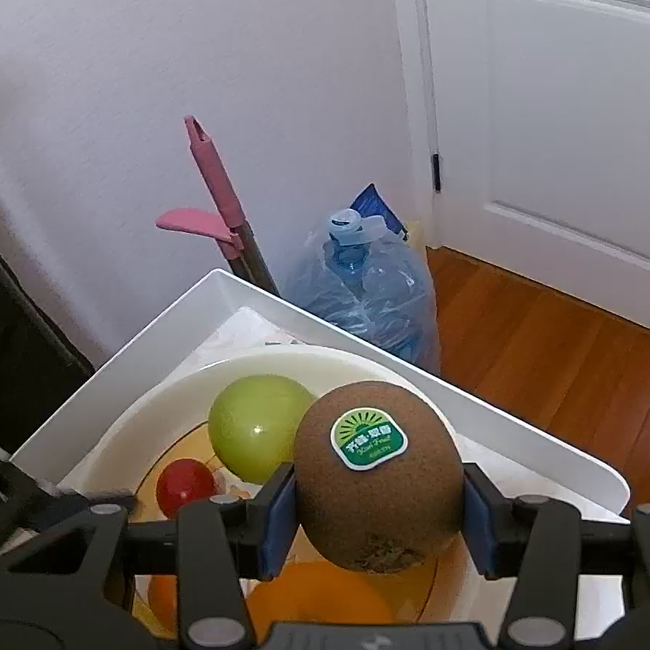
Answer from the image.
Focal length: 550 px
Claim one: the kiwi sits left of the red cherry tomato at 186,481. Claim two: the kiwi sits right of the red cherry tomato at 186,481. Which claim is false, the second claim or the first claim?
the first claim

An arm moving in from the image's right side grabs the first object it reaches horizontally. Which is it, the kiwi or the red cherry tomato at 186,481?
the kiwi

